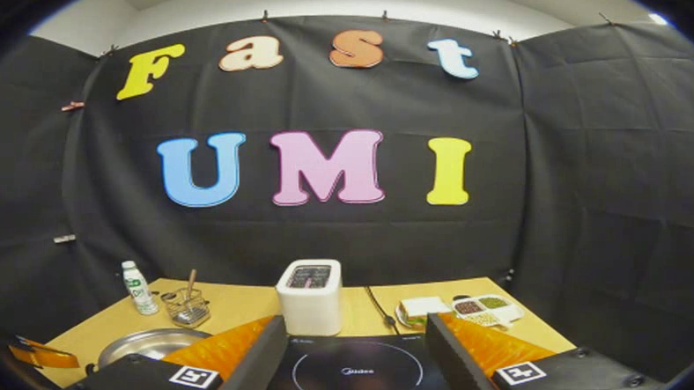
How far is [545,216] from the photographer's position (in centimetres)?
81.5

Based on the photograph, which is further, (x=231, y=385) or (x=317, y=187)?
(x=317, y=187)

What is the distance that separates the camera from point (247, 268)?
33.84 inches

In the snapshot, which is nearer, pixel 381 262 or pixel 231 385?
pixel 231 385

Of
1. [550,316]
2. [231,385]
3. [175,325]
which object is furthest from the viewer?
[550,316]

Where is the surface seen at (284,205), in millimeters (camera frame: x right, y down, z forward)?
(-203, 36, 849)

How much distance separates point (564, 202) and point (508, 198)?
0.247 metres

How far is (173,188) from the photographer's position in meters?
0.812

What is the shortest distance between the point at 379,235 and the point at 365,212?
0.325ft

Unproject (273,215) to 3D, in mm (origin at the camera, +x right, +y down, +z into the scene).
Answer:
(-240, 71, 850)

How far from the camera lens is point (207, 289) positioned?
31.48 inches

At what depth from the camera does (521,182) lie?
2.964 ft

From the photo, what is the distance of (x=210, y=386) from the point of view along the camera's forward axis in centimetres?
5.4

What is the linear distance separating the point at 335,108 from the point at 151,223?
2.755 ft

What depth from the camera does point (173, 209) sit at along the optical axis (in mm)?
823

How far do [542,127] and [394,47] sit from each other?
0.666 metres

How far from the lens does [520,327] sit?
431 mm

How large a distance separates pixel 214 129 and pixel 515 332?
1.104 metres

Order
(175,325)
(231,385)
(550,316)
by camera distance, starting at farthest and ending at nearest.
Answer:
(550,316), (175,325), (231,385)

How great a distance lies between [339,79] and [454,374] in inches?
36.30

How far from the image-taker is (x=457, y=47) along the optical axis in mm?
837

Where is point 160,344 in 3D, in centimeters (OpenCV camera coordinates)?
(-40.8, 34.0, 35.9)
